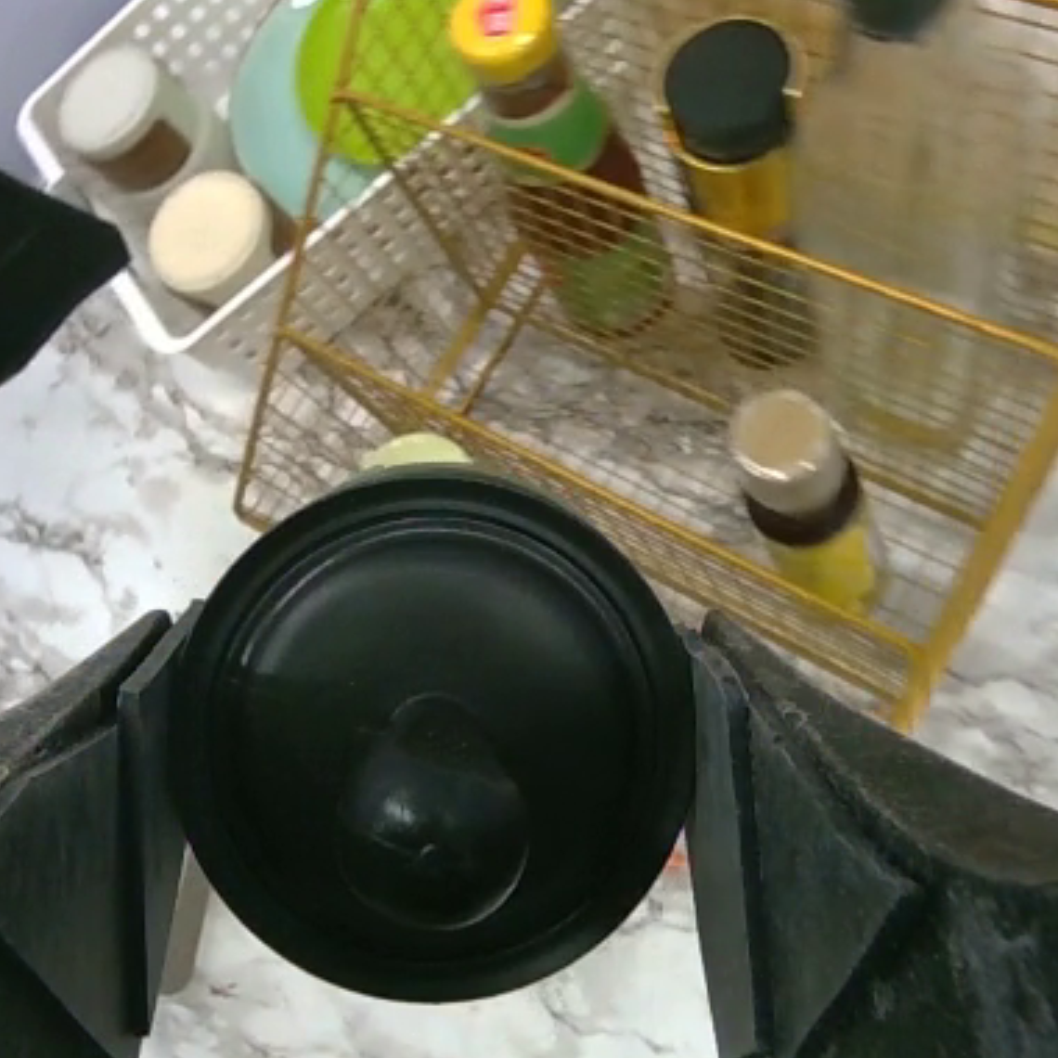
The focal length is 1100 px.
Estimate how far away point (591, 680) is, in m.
0.127
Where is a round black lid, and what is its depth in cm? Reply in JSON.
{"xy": [432, 736], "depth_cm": 11.5}
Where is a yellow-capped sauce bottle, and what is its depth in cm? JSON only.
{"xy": [599, 249], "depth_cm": 41.4}
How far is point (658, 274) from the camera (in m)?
0.446
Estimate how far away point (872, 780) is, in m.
0.085
